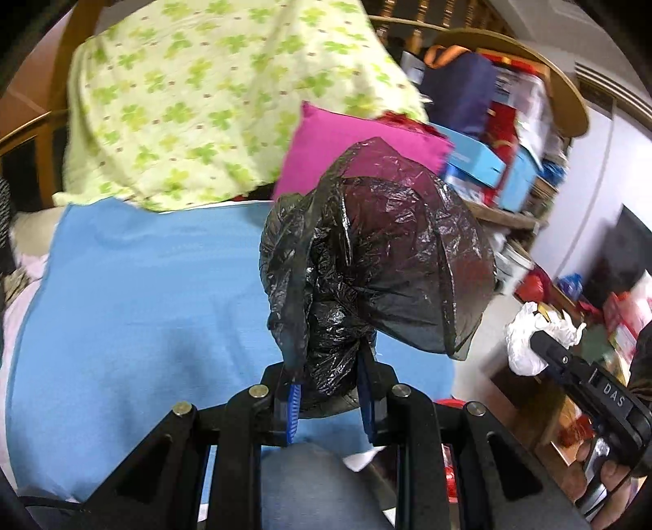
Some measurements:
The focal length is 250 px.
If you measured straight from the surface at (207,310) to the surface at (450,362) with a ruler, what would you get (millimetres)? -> Just about 523 millimetres.
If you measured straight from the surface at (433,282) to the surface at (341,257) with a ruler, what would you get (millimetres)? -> Just about 31 millimetres.
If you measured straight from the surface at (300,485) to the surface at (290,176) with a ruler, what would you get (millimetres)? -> Just about 609 millimetres.
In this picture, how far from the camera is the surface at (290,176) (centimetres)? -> Close to 57.9 centimetres.
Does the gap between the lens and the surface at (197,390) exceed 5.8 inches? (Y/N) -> Y.
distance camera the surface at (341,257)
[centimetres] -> The depth is 7.9 centimetres.
